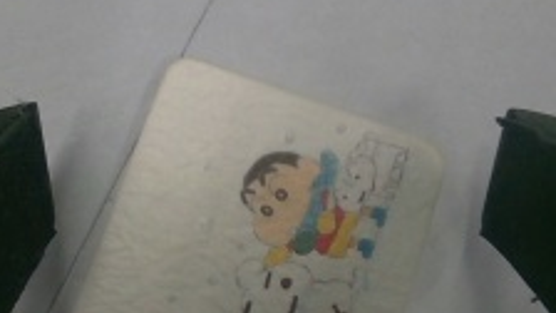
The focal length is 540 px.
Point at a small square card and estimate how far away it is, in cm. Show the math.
Pixel: (246, 291)
Opposite edges: (118, 196), (404, 295)
Apparent size = sqrt((404 - 118)^2 + (295 - 196)^2) = 303 px
Physical size: about 5.7 cm
Distance = focal length * physical size / apparent size = 540 * 5.7 / 303 = 10.2 cm
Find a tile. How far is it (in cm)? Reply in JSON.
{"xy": [433, 6], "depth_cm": 11.5}
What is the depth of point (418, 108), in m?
0.112
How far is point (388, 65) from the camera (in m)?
0.113
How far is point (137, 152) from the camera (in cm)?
10.2
